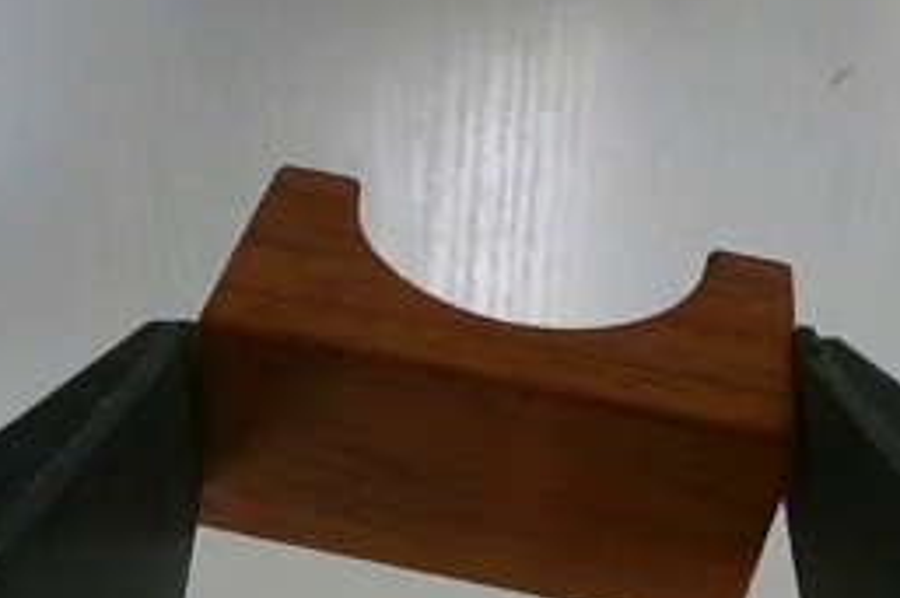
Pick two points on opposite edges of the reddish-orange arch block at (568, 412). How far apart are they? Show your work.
Actual span ≈ 6.1 cm
Edges: (198, 340), (789, 456)
Span in pixels = √((789 - 198)² + (456 - 340)²) = 602 px
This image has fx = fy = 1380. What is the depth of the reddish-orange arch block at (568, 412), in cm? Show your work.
Distance from the camera = focal length · actual span / span in pixels = 1380 · 6.1 / 602 = 14.0 cm
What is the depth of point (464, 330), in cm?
14.3
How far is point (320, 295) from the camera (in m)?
0.144
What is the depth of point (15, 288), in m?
0.354
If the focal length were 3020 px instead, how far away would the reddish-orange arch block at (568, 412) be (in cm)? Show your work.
Distance from the camera = focal length · actual span / span in pixels = 3020 · 6.1 / 602 = 30.6 cm
